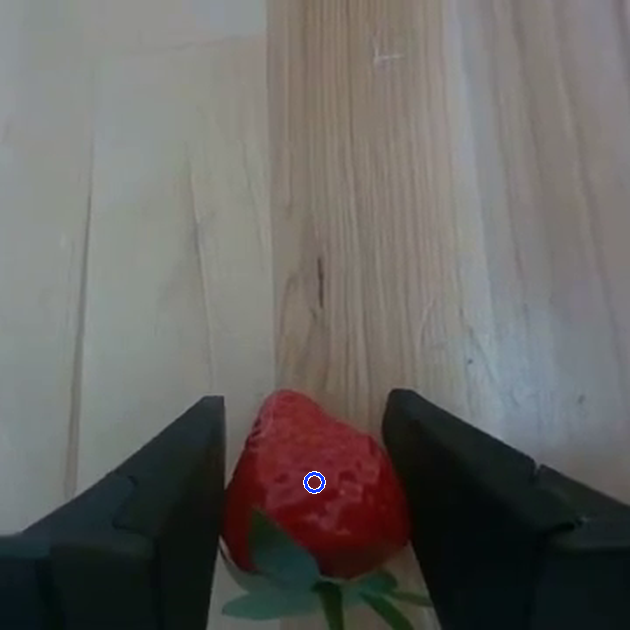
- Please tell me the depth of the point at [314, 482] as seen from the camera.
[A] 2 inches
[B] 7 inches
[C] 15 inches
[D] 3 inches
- D
